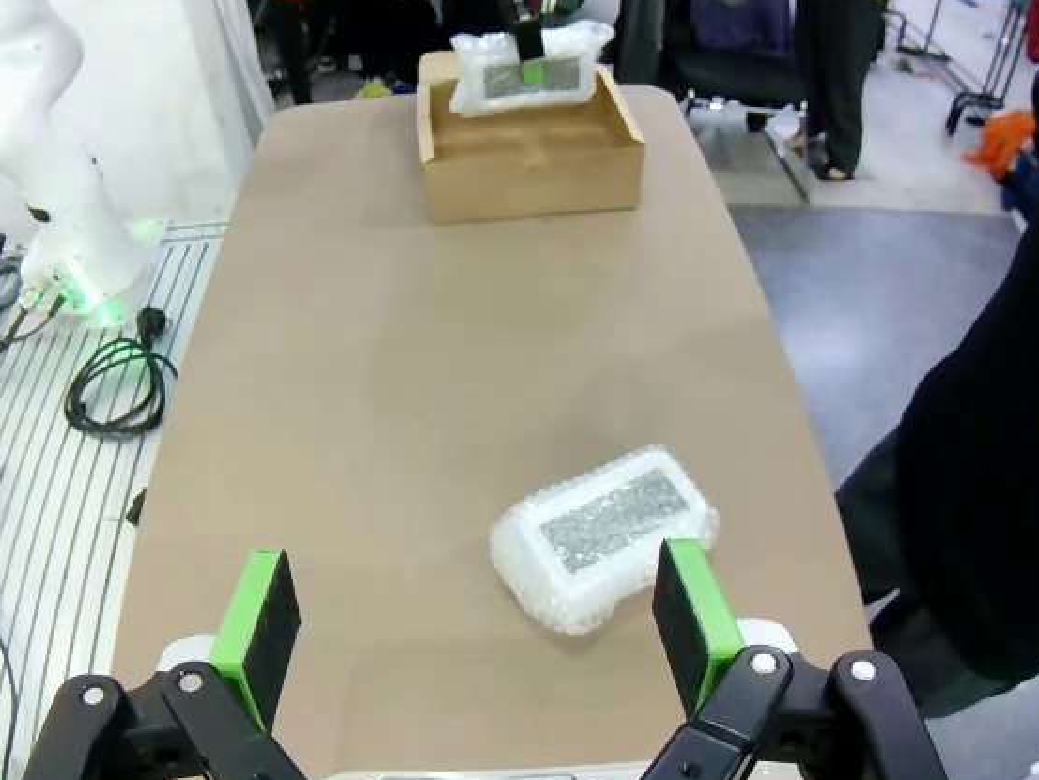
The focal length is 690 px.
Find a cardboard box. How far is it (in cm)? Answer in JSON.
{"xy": [549, 160], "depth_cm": 70.4}
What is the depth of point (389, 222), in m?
0.769
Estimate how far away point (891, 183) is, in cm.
221.5
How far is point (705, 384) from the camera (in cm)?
60.0
